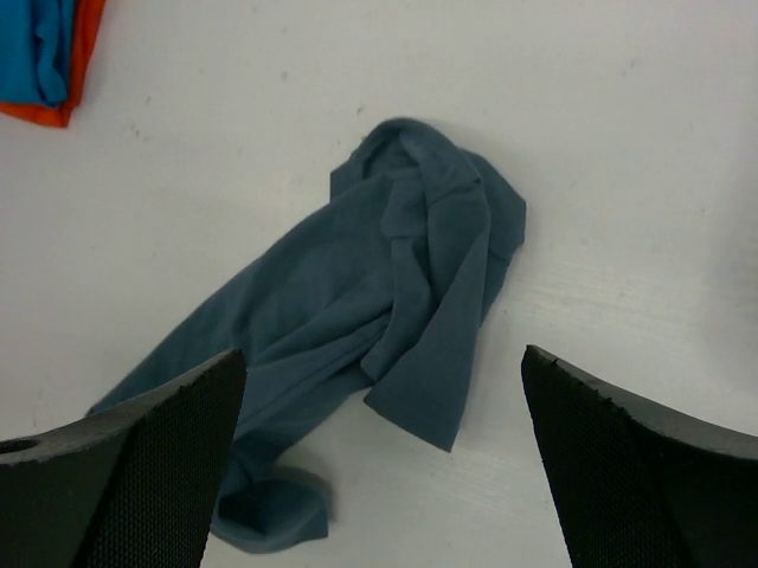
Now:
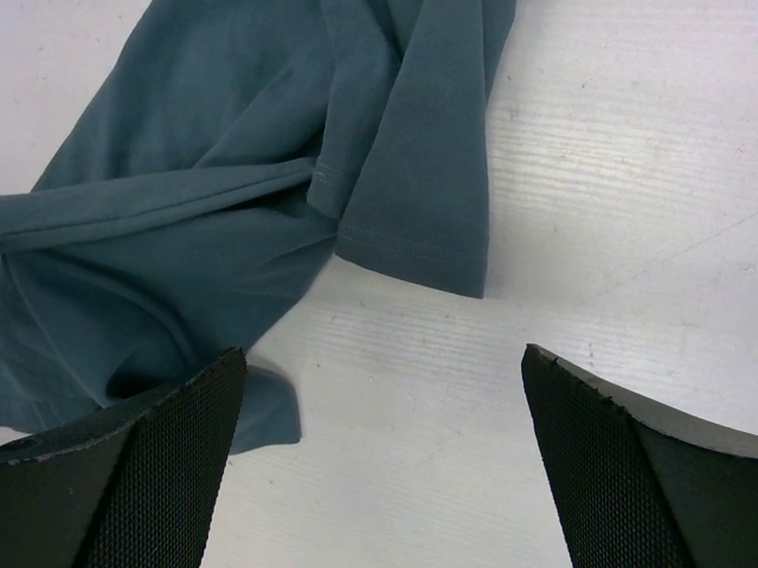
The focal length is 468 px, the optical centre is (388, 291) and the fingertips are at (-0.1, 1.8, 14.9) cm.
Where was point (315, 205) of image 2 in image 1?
[365, 369]
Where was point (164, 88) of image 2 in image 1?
[284, 279]
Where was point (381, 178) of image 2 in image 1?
[411, 366]
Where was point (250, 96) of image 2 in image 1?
[339, 294]
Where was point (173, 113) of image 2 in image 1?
[286, 295]
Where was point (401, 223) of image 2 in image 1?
[412, 393]
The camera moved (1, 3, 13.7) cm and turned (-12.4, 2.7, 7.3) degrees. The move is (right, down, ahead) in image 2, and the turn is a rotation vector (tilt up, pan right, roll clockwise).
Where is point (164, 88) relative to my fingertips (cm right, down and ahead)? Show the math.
In image 1: (284, 279)
Lens distortion: small
With the camera's turn undone = (284, 279) rotated by (12.4, -2.7, -7.3) degrees = (250, 190)
Shift in y = 190 − 88 = 102 px
Pixels from centre = 190 − 291 = -101 px
Depth = (focal length × move down − pixels from centre × move ahead) / shift = (468 × 3 − (-101) × 13.7) / 102 = (1404 − (-1383.7)) / 102 = 2787.7 / 102 = 27.3 cm
Right of the camera ≈ -13.3 cm
Down from the camera ≈ -12.0 cm
Offset = (right, down, depth) − fingertips = (-13.3, -12.0, 27.3) − (-0.1, 1.8, 14.9) = (-13.2, -13.8, 12.4) cm
If I closed now, would that point be between the fingertips? no
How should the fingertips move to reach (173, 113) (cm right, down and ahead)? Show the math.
In image 1: (286, 295)
Lens distortion: small
With the camera's turn undone = (286, 295) rotated by (12.4, -2.7, -7.3) degrees = (255, 207)
Shift in y = 207 − 113 = 94 px
Pixels from centre = 207 − 291 = -84 px
Depth = (focal length × move down − pixels from centre × move ahead) / shift = (468 × 3 − (-84) × 13.7) / 94 = (1404 − (-1150.8)) / 94 = 2554.8 / 94 = 27.2 cm
Right of the camera ≈ -12.6 cm
Down from the camera ≈ -10.5 cm
Offset = (right, down, depth) − fingertips = (-12.6, -10.5, 27.2) − (-0.1, 1.8, 14.9) = (-12.5, -12.3, 12.3) cm
If I closed now, would that point be between the fingertips? no
